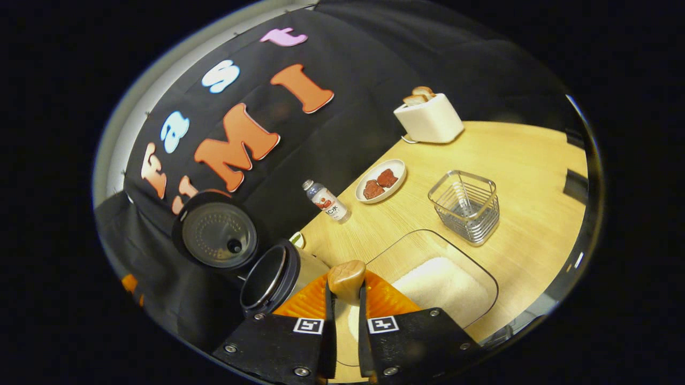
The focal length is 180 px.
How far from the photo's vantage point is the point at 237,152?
0.638m

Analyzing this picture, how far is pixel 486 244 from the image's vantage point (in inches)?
7.79

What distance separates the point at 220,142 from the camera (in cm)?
59.3

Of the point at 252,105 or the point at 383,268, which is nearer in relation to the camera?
the point at 383,268

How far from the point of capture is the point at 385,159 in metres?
0.747

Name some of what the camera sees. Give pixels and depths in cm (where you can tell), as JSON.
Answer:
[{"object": "open rice cooker", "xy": [270, 278]}, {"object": "wooden spoon", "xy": [347, 279], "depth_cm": 10.5}]

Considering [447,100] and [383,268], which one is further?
[447,100]

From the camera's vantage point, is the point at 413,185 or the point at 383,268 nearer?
the point at 383,268

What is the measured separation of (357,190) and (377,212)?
0.568 ft

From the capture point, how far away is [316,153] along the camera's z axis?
29.05 inches

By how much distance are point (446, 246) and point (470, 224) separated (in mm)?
69

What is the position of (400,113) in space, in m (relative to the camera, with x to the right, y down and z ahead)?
(0.199, -0.338, 0.521)

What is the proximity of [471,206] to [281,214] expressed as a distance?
79.0 centimetres

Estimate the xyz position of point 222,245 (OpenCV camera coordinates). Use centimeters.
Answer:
(-32.3, 14.6, 34.4)

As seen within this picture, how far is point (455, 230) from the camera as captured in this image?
10.02 inches

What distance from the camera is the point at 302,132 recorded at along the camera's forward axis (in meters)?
0.685

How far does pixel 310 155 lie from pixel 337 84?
0.414 meters

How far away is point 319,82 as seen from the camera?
0.605 m
